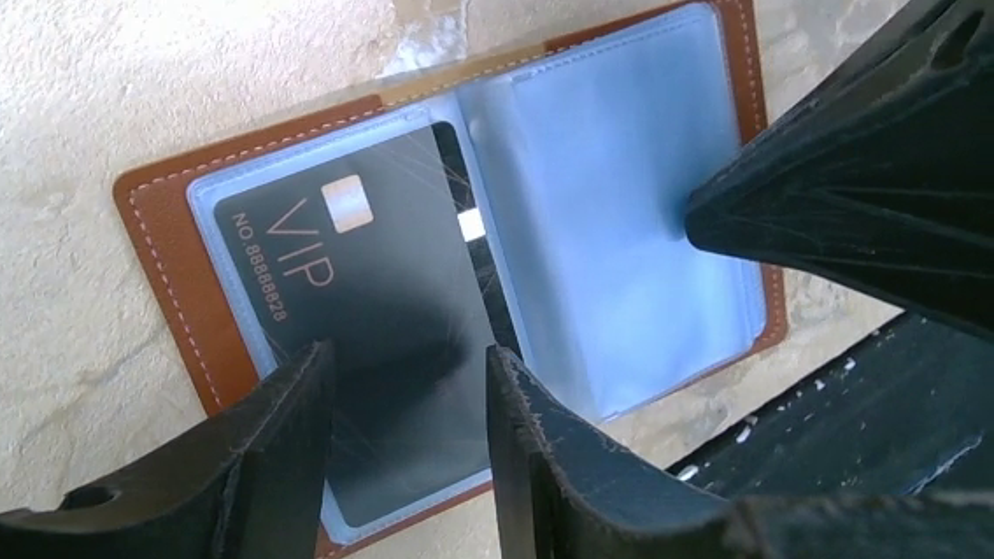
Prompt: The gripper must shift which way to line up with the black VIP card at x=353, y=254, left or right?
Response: That's left.

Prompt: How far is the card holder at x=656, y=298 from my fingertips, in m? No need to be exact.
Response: 0.07 meters, roughly.

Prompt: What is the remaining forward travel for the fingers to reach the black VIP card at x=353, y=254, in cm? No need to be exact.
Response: About 2 centimeters.

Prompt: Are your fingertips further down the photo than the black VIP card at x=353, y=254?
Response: Yes.

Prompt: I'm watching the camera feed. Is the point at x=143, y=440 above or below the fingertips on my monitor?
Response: The point at x=143, y=440 appears below the fingertips in the camera image.

